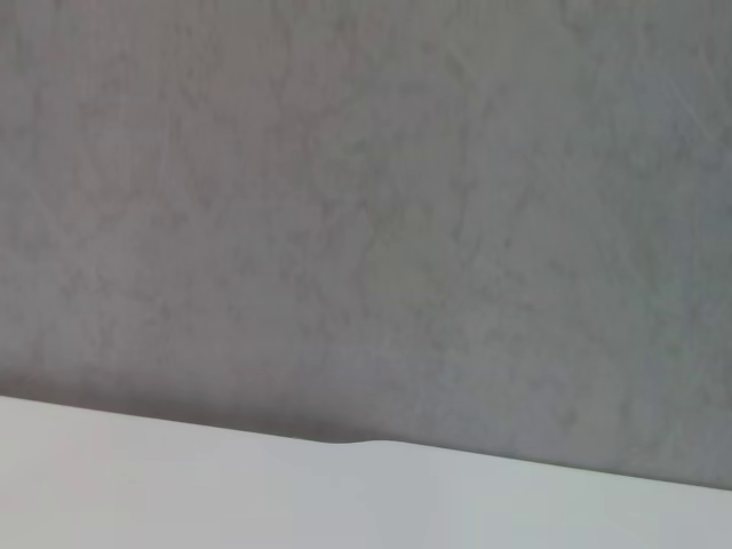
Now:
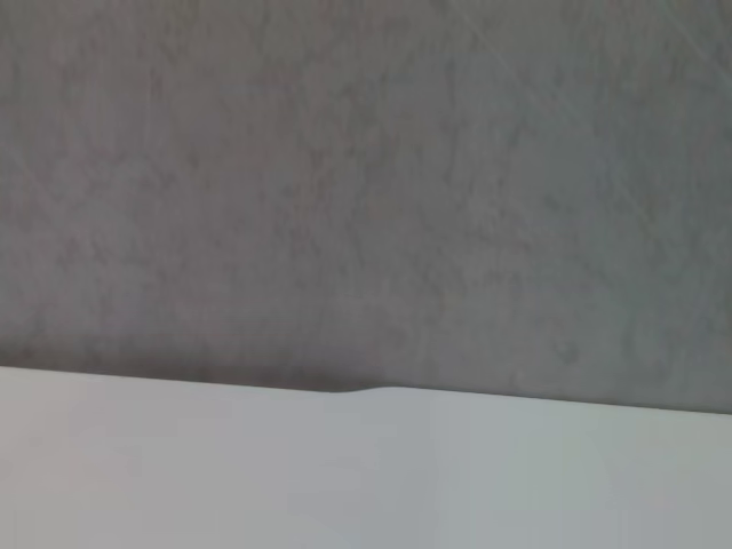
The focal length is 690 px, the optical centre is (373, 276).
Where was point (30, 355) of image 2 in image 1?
[25, 384]
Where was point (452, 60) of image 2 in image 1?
[465, 123]
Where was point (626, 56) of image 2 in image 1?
[635, 132]
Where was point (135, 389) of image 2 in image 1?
[129, 427]
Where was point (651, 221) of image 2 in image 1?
[652, 292]
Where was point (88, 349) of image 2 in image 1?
[84, 382]
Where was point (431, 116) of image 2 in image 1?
[442, 175]
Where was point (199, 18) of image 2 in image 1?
[221, 66]
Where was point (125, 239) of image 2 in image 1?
[130, 275]
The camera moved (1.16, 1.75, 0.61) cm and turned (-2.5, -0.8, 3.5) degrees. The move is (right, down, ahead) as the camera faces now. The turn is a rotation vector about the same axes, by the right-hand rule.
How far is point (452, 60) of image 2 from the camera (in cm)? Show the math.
Match in image 1: (465, 123)
Lens distortion: small
Without the rotation = (465, 123) rotated by (2.5, 0.8, -3.5) degrees = (465, 85)
Disparity in y = 85 - 60 = 25 px
Pixels from centre = 85 - 276 = -191 px
Depth = (focal length * move down - pixels from centre * move ahead) / disparity = (690 * 1.75 - (-191) * 0.61) / 25 = (1207.5 - (-116.51)) / 25 = 1324.01 / 25 = 53.0 cm
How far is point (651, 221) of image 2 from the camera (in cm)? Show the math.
Match in image 1: (652, 292)
Lens distortion: small
Without the rotation = (652, 292) rotated by (2.5, 0.8, -3.5) degrees = (663, 244)
Disparity in y = 244 - 221 = 23 px
Pixels from centre = 244 - 276 = -32 px
Depth = (focal length * move down - pixels from centre * move ahead) / disparity = (690 * 1.75 - (-32) * 0.61) / 23 = (1207.5 - (-19.52)) / 23 = 1227.02 / 23 = 53.3 cm
